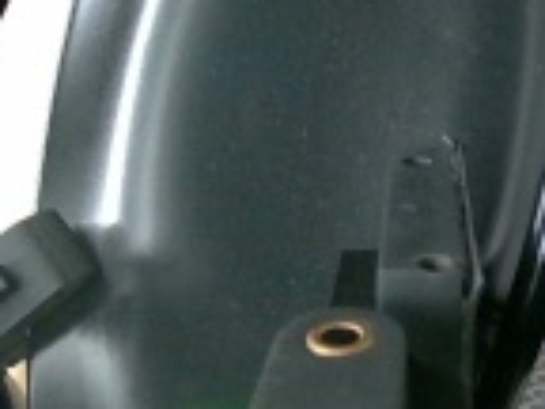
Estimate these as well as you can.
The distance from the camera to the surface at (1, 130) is 541 mm.
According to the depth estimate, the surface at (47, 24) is 474 mm from the camera.
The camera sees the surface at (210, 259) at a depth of 209 mm.
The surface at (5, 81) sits 548 mm from the camera.
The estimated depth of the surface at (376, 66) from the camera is 161 mm.
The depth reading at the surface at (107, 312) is 241 mm.
